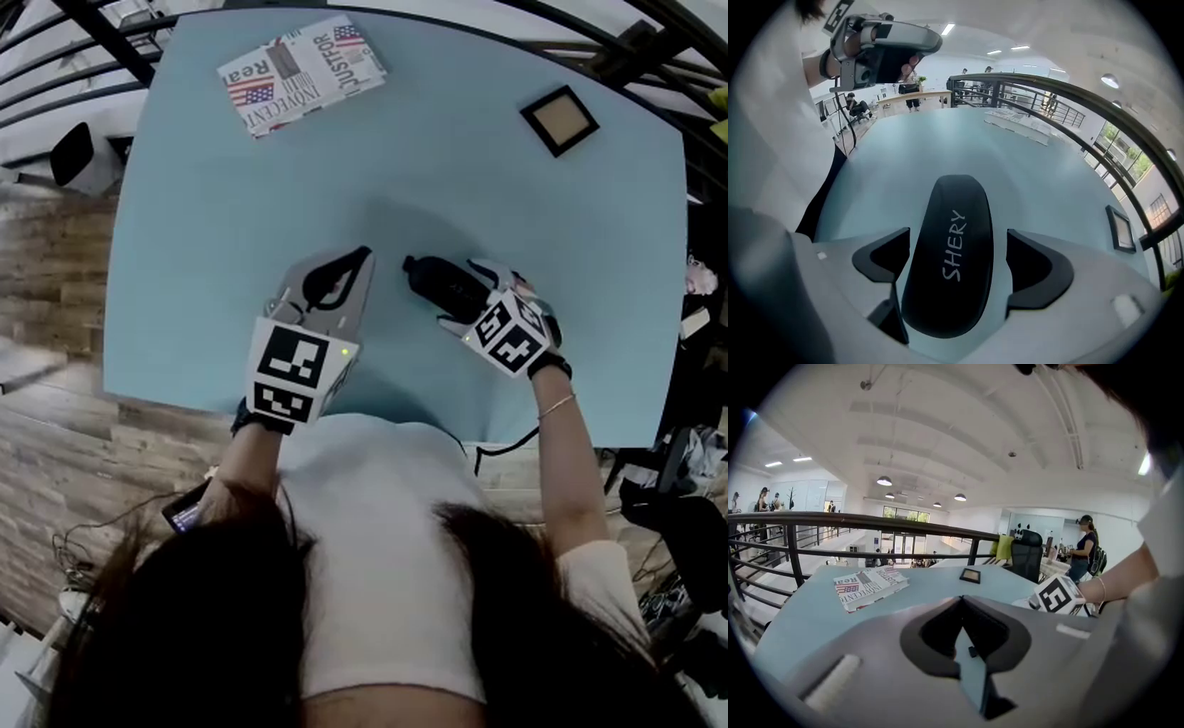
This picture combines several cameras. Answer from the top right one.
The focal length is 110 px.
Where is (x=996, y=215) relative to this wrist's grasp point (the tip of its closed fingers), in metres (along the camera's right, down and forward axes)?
(0.063, 0.000, 0.032)

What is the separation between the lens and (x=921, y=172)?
7.61 inches

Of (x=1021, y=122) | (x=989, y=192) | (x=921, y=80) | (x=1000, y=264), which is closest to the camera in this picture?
(x=1000, y=264)

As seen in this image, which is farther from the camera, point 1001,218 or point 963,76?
point 963,76

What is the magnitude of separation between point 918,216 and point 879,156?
0.20 m

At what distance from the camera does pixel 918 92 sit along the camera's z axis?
1465mm

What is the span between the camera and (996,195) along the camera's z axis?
0.527 ft

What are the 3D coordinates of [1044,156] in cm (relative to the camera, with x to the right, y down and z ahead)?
(23.8, -5.5, 24.1)

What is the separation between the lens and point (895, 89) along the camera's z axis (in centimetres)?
381.1

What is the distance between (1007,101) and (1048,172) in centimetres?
94.0

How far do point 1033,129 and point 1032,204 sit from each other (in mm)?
289

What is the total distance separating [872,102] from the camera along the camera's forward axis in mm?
3783

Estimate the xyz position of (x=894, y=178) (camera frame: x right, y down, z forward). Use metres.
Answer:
(-0.114, 0.003, 0.180)

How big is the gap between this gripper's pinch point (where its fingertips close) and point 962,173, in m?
0.11

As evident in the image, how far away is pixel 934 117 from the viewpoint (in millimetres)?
411

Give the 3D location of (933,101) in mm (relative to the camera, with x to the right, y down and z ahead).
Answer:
(-937, -3061, 3754)

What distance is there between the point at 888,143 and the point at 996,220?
0.33 meters

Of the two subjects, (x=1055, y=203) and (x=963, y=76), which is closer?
(x=1055, y=203)

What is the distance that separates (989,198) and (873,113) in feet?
17.83

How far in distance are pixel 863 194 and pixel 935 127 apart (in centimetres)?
28.5

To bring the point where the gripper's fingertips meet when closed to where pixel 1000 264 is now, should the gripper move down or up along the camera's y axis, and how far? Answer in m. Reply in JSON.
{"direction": "down", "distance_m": 0.046}

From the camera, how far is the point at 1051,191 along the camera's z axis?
166 mm

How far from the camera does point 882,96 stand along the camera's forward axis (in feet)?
12.63

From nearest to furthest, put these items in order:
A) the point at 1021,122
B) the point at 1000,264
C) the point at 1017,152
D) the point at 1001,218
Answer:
the point at 1000,264 < the point at 1001,218 < the point at 1017,152 < the point at 1021,122

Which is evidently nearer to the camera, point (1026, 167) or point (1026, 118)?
point (1026, 167)

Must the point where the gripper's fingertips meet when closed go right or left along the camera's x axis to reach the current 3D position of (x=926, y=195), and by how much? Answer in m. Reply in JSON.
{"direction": "left", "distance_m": 0.039}

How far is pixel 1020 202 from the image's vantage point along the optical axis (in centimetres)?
15.2
